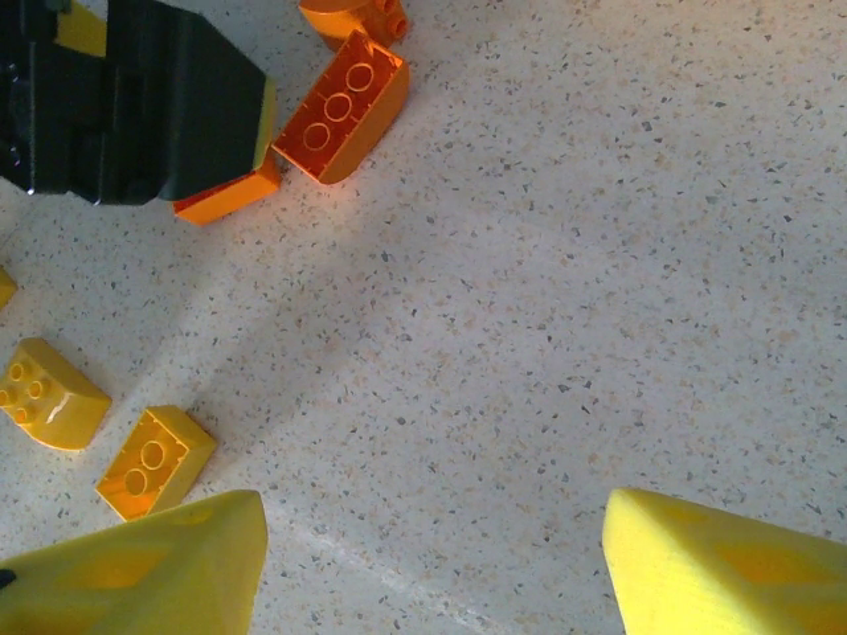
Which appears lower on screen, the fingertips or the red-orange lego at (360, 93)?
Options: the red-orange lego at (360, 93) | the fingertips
the fingertips
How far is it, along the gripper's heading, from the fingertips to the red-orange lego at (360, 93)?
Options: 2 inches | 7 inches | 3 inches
7 inches
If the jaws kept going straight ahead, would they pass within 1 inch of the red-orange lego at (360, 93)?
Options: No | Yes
No
